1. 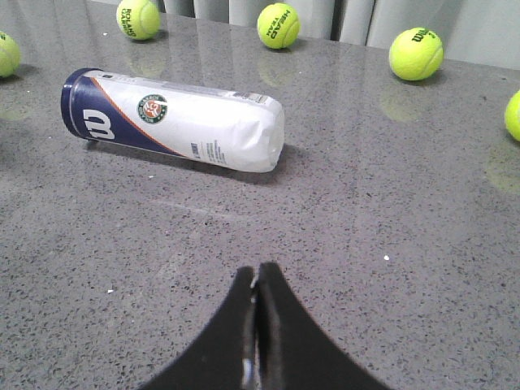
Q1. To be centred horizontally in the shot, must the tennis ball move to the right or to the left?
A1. left

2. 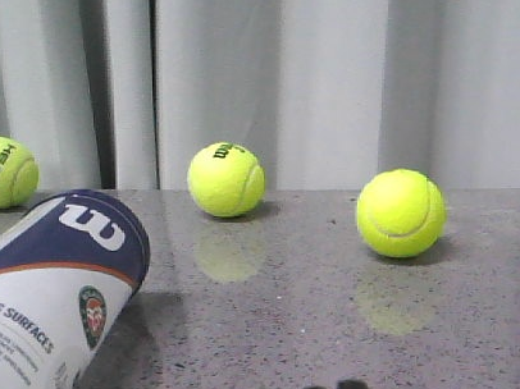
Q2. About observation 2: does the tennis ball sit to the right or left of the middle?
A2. right

